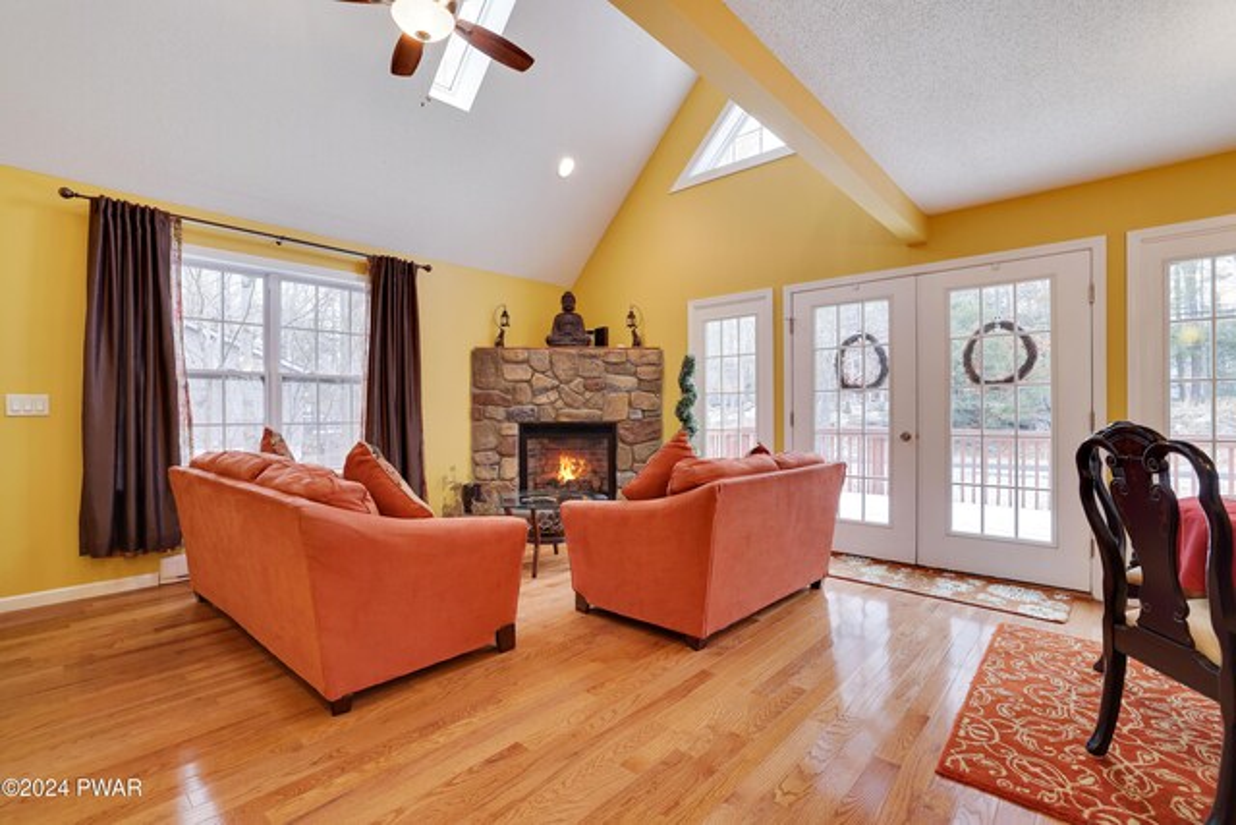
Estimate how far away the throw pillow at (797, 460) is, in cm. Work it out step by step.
Endpoints: (774, 460), (826, 461)
True size ≈ 30.4 cm
Size in pixels = √((826 - 774)² + (461 - 460)²) = 52 px
Focal length ≈ 560 px
Distance = focal length · true size / size in pixels = 560 · 30.4 / 52 = 327.4 cm
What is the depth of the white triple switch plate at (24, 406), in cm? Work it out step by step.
Endpoints: (4, 405), (50, 405)
True size ≈ 26.5 cm
Size in pixels = 50 - 4 = 46 px
Distance = focal length · true size / size in pixels = 560 · 26.5 / 46 = 322.6 cm
